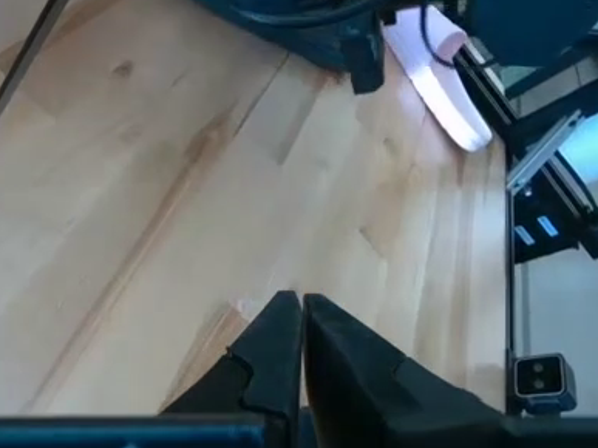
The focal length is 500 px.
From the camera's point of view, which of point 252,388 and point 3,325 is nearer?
point 252,388

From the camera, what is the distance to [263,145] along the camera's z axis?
0.320 m

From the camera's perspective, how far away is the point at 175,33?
0.296 metres

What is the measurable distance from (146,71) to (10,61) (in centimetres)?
7.2

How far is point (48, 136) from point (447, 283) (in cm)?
32.5

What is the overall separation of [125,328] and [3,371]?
5.3 centimetres

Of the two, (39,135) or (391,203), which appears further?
(391,203)

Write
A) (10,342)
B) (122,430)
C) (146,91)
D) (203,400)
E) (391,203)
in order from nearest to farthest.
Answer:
(122,430) < (203,400) < (10,342) < (146,91) < (391,203)

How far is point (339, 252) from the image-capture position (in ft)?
1.116

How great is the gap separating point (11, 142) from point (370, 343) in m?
0.198

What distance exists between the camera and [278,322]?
0.087 metres

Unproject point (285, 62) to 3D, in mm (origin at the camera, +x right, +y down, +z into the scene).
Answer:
(-11, -117, 363)

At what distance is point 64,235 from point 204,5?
0.188 metres

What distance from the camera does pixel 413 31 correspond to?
1.699 ft

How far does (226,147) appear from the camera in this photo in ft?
0.975

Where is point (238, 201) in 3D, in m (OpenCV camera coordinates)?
(-0.036, -0.013, 0.291)

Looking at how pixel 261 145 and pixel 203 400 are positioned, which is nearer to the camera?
pixel 203 400

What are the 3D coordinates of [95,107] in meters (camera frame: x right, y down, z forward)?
(-0.103, -0.059, 0.244)

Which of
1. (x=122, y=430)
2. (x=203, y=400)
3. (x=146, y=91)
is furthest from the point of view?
(x=146, y=91)

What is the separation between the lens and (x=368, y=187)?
388mm

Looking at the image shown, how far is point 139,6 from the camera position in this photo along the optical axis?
0.283 meters

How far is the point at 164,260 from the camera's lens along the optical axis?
24.6 cm

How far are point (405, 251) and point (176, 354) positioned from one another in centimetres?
21.8
